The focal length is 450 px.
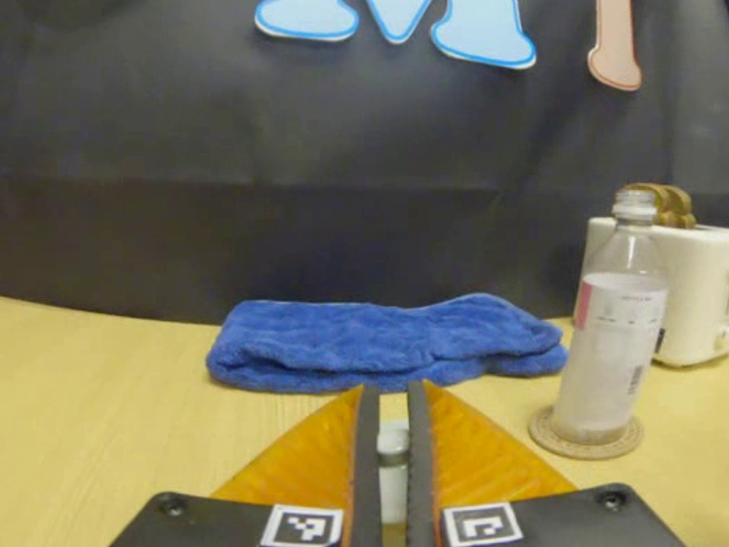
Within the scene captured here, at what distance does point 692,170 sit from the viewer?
0.62 m

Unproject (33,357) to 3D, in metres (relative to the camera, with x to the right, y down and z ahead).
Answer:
(-0.321, 0.111, 0.332)

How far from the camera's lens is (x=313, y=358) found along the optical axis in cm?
37.3

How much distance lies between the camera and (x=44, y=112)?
387mm

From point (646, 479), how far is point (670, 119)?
0.72m

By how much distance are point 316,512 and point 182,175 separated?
457mm

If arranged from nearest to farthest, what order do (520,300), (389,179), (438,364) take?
(438,364) → (389,179) → (520,300)

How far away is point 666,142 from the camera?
0.62 m

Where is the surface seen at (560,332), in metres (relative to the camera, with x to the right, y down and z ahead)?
(0.201, 0.077, 0.422)

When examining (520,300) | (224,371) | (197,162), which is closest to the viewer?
(224,371)

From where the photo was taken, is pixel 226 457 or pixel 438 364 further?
pixel 438 364

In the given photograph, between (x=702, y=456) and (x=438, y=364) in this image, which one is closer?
(x=702, y=456)

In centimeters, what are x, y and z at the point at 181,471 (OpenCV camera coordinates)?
(-11.5, 14.8, 23.7)

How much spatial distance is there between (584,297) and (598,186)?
42.1 cm

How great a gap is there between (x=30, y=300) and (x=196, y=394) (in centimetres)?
31.8

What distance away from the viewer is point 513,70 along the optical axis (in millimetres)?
514

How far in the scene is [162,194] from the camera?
0.45 metres

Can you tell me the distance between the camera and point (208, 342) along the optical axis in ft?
1.50

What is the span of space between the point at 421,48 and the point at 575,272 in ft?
1.42

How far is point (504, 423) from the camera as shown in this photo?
0.33 m

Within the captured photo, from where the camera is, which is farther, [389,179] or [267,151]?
[389,179]

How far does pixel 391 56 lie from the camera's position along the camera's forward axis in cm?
47.0

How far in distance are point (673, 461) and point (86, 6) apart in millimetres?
785
